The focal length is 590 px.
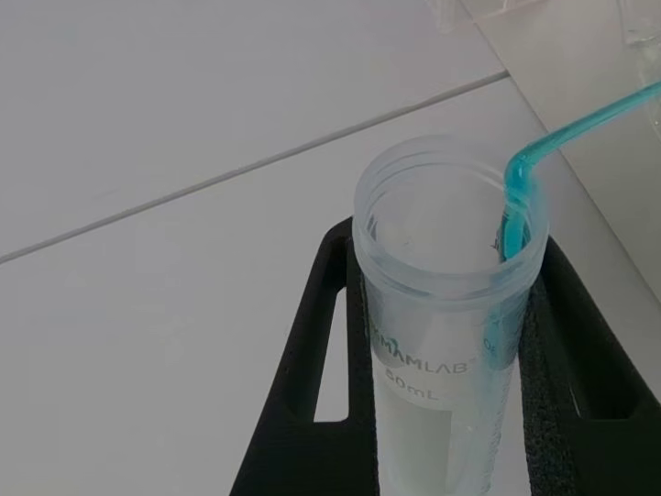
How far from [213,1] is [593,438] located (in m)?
0.478

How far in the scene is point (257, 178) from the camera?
418 mm

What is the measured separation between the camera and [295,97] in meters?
0.440

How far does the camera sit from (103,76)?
1.493 ft

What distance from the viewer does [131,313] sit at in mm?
387

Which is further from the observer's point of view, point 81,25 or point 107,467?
point 81,25

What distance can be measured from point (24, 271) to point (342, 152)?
0.222 m

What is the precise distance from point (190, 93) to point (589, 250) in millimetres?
305

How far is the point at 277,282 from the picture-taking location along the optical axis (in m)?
0.389

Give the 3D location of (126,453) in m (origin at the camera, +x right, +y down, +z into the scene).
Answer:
(-0.117, 0.119, 0.353)

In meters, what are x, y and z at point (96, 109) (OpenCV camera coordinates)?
(-0.165, -0.099, 0.445)

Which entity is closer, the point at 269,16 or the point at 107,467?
the point at 107,467

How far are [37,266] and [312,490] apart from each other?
38.1cm

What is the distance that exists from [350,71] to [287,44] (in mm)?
54

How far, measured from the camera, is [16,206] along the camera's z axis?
419 mm

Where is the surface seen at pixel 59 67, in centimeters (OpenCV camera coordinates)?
(-19.8, -13.3, 46.2)

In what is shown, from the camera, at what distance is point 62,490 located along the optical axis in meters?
0.347

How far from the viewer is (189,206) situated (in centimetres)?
41.3

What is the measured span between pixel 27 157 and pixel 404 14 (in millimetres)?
295

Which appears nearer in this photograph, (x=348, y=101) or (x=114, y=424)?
(x=114, y=424)

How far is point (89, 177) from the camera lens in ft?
1.391
